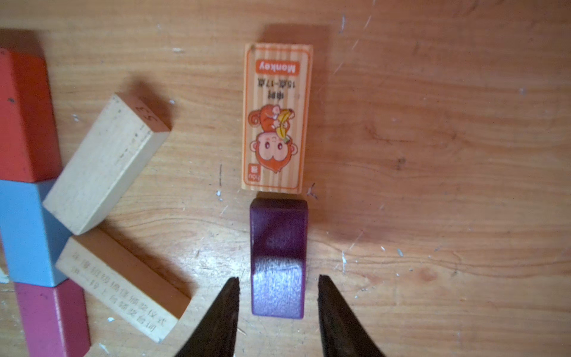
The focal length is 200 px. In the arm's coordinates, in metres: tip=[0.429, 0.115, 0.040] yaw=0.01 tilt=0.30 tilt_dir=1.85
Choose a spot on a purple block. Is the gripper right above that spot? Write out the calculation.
Purple block: at (277, 256)
Spot straight below the gripper: (281, 284)
Error right in the image ≈ -0.001 m
Error up in the image ≈ 0.014 m
Image right, in the arm's axes = (cos(yaw), sin(yaw)) = (cos(0.01), sin(0.01)) = (1.000, 0.010)
Image up, in the arm's axes = (-sin(yaw), cos(yaw)) = (-0.010, 1.000)
Move = error right × image right + error up × image up = -0.001 × (1.000, 0.010) + 0.014 × (-0.010, 1.000) = (-0.001, 0.014) m
Goal = tip + move = (0.429, 0.115) + (-0.001, 0.014) = (0.428, 0.129) m
Length of the move = √((-0.001)² + 0.014²) = 0.014 m
Lined up (within 0.02 m)? 0.014 < 0.02, so yes
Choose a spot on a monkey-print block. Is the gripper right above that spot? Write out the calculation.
Monkey-print block: at (277, 117)
Spot straight below the gripper: (281, 284)
Error right in the image ≈ -0.002 m
Error up in the image ≈ 0.074 m
Image right, in the arm's axes = (cos(yaw), sin(yaw)) = (cos(0.01), sin(0.01)) = (1.000, 0.010)
Image up, in the arm's axes = (-sin(yaw), cos(yaw)) = (-0.010, 1.000)
Move = error right × image right + error up × image up = -0.002 × (1.000, 0.010) + 0.074 × (-0.010, 1.000) = (-0.003, 0.074) m
Goal = tip + move = (0.429, 0.115) + (-0.003, 0.074) = (0.426, 0.189) m
Length of the move = √((-0.003)² + 0.074²) = 0.074 m
Lined up (within 0.02 m)? 0.074 ≥ 0.02, so no
